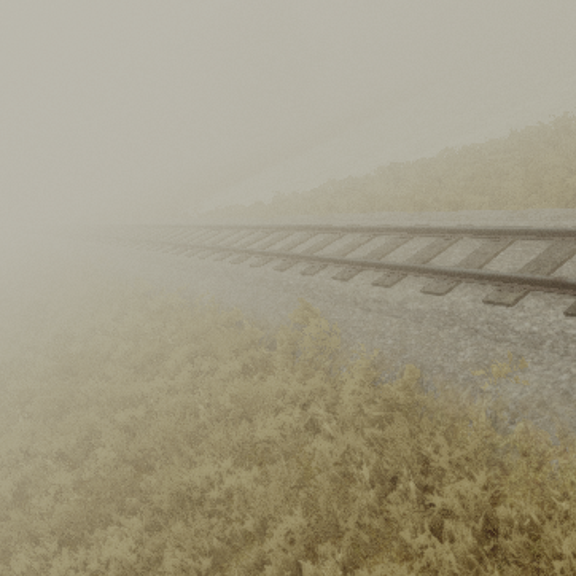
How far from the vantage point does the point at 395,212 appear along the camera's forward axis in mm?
13637

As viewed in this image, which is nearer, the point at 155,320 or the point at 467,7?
the point at 155,320

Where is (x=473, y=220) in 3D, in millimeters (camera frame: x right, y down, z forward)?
(4015, -1473, 10638)

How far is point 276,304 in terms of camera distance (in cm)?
1057

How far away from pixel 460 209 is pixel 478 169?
3.06 meters

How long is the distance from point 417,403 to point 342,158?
28.5m

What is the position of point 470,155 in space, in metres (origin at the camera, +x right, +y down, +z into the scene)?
(5.92, -4.32, 15.90)

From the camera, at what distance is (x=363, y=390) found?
6769 mm

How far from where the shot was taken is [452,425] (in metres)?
5.79

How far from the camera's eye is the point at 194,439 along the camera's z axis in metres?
7.99

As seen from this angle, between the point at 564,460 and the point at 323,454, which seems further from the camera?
the point at 323,454

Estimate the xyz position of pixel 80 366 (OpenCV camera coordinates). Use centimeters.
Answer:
(-440, 166, 1137)

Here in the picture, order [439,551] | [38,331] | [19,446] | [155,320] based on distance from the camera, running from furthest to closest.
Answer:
1. [38,331]
2. [155,320]
3. [19,446]
4. [439,551]

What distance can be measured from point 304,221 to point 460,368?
35.1 feet

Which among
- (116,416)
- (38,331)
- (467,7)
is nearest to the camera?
(116,416)

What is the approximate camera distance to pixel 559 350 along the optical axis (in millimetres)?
5680

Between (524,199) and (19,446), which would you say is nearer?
(19,446)

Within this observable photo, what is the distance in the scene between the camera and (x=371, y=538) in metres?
5.06

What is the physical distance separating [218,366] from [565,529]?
20.3 ft
